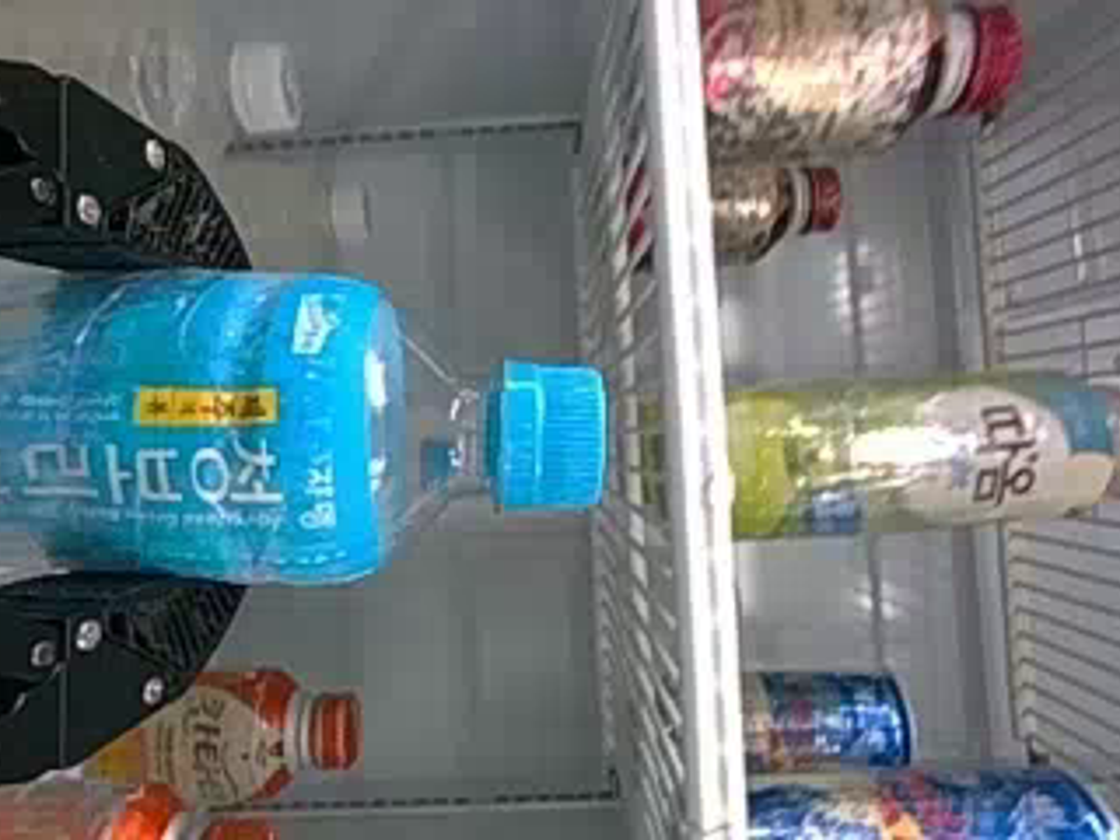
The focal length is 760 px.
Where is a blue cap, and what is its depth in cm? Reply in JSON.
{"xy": [547, 404], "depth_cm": 16.0}
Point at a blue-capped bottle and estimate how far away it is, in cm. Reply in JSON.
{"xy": [204, 425], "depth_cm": 13.6}
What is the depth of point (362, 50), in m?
0.42
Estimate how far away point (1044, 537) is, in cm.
49.3
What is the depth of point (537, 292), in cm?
55.5
